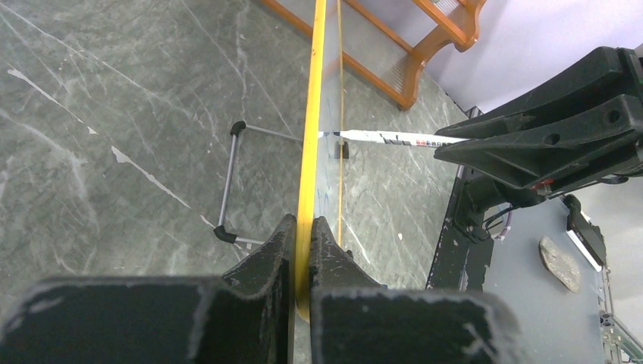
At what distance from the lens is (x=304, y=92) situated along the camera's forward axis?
51.1 centimetres

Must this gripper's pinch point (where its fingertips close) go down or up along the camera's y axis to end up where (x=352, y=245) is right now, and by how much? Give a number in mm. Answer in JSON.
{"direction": "down", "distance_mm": 66}

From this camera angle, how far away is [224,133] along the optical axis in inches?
16.05

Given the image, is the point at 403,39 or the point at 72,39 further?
the point at 403,39

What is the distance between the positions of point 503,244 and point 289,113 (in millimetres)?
495

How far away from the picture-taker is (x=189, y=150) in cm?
37.5

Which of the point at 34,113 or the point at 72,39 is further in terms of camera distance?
the point at 72,39

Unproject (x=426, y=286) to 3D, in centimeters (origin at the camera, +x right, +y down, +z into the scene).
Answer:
(16.0, 15.4, 49.2)

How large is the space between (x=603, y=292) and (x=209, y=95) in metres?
1.003

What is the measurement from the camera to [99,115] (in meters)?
0.337

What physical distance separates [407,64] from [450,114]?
0.151 meters

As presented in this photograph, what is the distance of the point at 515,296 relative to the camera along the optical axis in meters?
0.604

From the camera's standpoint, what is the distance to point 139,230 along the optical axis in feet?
1.038

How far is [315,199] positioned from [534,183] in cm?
21.0

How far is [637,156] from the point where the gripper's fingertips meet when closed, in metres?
0.209

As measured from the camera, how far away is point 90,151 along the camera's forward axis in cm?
32.0

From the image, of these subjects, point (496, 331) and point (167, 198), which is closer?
point (496, 331)

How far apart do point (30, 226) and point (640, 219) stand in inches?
57.54

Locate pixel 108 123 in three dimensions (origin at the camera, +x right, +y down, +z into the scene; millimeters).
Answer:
(-222, -63, 338)

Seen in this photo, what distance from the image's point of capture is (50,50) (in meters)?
0.335

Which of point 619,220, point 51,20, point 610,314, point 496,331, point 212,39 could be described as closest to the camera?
point 496,331

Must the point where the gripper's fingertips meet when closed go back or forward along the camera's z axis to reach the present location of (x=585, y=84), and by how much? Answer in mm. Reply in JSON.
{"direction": "forward", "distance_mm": 61}

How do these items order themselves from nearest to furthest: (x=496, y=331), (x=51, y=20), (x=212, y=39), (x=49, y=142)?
(x=496, y=331)
(x=49, y=142)
(x=51, y=20)
(x=212, y=39)

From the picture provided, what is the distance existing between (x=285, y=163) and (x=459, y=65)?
0.560 meters

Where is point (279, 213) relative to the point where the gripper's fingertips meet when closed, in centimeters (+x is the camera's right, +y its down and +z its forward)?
(-4.5, 1.9, 25.7)

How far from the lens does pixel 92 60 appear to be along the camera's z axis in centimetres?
35.4

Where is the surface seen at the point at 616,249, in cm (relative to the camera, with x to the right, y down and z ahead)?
(100.5, 22.1, 109.7)
